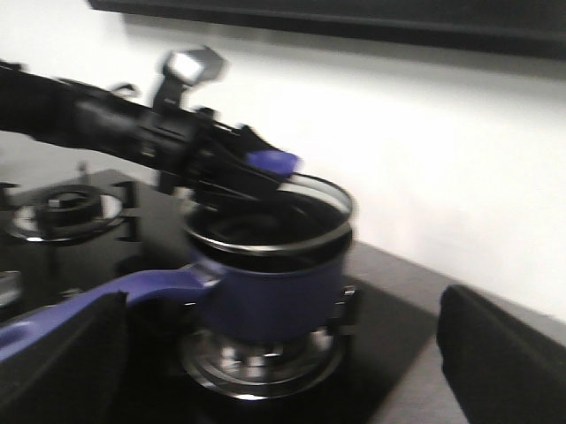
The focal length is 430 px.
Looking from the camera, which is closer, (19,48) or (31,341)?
(31,341)

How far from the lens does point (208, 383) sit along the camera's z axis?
16.64 inches

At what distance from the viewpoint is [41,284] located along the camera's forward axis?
0.56 metres

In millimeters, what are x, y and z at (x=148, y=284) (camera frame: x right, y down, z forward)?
(-103, 61, 322)

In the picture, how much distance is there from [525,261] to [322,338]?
28.5cm

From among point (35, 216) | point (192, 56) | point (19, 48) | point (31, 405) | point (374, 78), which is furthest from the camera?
point (19, 48)

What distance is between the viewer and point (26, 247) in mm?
640

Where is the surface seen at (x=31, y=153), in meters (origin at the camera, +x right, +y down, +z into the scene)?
(-0.578, -0.113, 0.990)

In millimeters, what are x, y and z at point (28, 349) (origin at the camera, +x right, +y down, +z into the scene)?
(-45, 26, 77)

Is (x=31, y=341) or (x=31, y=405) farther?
(x=31, y=341)

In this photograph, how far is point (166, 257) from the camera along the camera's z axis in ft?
2.09

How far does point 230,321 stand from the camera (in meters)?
0.39

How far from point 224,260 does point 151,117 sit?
13.8cm

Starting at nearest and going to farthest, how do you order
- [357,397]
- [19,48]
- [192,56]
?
[192,56] → [357,397] → [19,48]

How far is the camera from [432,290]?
0.59 meters

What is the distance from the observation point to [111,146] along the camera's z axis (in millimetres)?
389

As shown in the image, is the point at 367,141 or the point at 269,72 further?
the point at 269,72

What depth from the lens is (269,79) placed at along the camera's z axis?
711mm

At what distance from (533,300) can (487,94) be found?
0.27 meters

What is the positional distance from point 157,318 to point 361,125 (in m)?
0.38

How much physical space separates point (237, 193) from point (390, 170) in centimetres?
30.9

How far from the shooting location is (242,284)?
36.8 centimetres

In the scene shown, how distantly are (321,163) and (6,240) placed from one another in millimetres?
491
